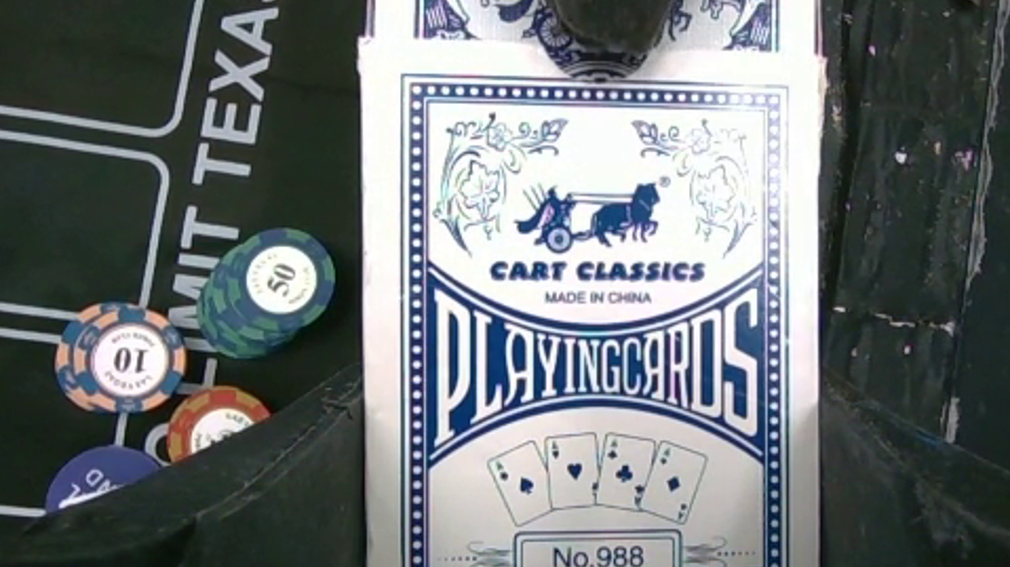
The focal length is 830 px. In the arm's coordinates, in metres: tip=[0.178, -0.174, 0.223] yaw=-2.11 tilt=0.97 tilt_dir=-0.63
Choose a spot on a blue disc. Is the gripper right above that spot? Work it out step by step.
Blue disc: pixel (104, 468)
Where the gripper would land: (596, 371)
Error right in the image: about -0.169 m
Error up in the image: about -0.046 m
Image right, in the arm's axes = (cos(yaw), sin(yaw)) = (cos(-2.11), sin(-2.11)) = (-0.513, -0.858)
Image up, in the arm's axes = (-sin(yaw), cos(yaw)) = (0.858, -0.513)
Move = error right * image right + error up * image up = -0.169 * (-0.513, -0.858) + (-0.046) * (0.858, -0.513) = (0.047, 0.169) m
Goal = tip + move = (0.178, -0.174) + (0.047, 0.169) = (0.225, -0.005) m
Length of the move = sqrt(0.047^2 + 0.169^2) = 0.175 m
Lined up (within 0.02 m)? 0.175 >= 0.02, so no
